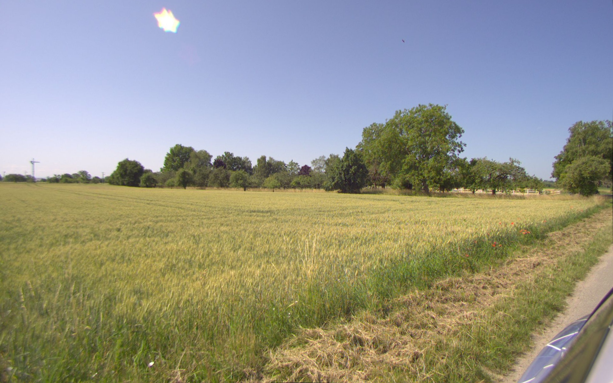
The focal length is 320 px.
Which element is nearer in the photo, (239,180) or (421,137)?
(421,137)

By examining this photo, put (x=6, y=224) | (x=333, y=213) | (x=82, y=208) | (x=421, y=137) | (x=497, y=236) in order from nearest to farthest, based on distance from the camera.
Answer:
(x=497, y=236)
(x=6, y=224)
(x=333, y=213)
(x=82, y=208)
(x=421, y=137)

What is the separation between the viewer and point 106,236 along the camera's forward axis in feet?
27.9

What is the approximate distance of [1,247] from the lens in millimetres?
7804

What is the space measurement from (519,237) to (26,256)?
38.9 ft

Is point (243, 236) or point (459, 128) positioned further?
point (459, 128)

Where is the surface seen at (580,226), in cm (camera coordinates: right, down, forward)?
(1113, 149, 1269)

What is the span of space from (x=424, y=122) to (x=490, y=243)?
51.6 meters

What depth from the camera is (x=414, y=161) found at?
1904 inches

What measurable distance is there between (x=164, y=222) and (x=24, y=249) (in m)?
4.43

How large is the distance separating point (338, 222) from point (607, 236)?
329 inches

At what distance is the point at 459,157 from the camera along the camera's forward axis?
4758 cm

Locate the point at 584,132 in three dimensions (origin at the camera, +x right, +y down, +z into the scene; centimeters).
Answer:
(5393, -1024, 6055)

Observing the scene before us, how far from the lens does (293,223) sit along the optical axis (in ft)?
35.6

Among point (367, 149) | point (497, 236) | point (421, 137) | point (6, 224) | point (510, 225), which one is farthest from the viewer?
point (367, 149)

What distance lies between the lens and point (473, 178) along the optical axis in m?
54.1

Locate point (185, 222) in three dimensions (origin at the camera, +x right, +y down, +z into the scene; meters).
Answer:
(-4.22, 1.20, 11.43)

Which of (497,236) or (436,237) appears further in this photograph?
(497,236)

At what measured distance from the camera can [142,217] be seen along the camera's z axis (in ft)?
41.3

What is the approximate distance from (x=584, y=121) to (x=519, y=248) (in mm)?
73265

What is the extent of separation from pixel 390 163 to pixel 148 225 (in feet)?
165

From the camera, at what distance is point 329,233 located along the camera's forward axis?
7762mm

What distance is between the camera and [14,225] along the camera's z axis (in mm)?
11281
